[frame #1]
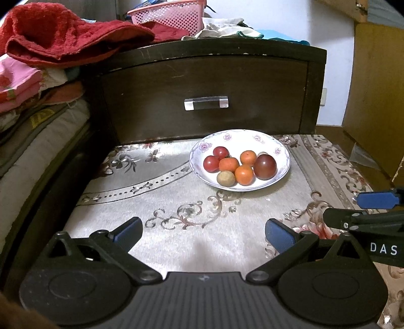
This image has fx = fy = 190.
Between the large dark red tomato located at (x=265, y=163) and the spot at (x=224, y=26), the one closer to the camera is the large dark red tomato located at (x=265, y=163).
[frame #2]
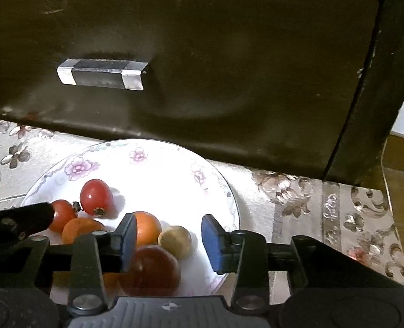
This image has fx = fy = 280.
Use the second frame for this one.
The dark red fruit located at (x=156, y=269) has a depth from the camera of 15.9 cm.
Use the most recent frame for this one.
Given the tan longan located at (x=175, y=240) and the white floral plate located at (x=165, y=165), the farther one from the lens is the white floral plate.
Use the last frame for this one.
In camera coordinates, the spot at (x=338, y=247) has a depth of 21.5 cm.
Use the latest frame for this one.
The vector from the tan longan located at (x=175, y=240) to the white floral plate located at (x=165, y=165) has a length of 8.1 cm.
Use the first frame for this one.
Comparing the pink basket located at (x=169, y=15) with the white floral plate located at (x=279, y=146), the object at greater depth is the pink basket.
